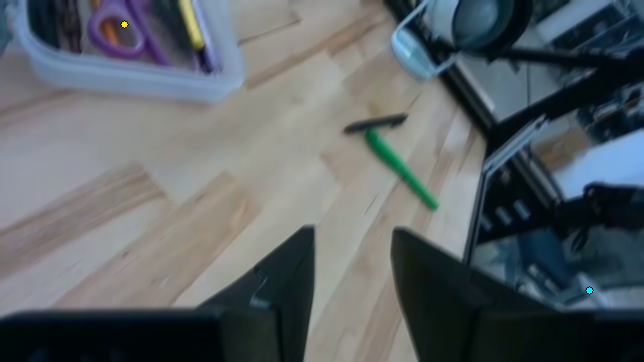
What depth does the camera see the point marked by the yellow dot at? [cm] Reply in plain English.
That's 23.3 cm.
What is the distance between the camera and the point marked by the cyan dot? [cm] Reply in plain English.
Close to 194.1 cm.
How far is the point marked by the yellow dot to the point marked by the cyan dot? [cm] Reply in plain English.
Somewhere around 255.4 cm.
